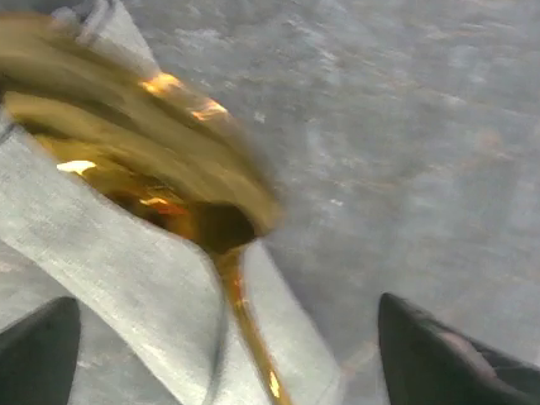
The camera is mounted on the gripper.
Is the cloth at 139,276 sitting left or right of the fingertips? left
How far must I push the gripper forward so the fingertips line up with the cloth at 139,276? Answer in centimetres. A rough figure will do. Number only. 6
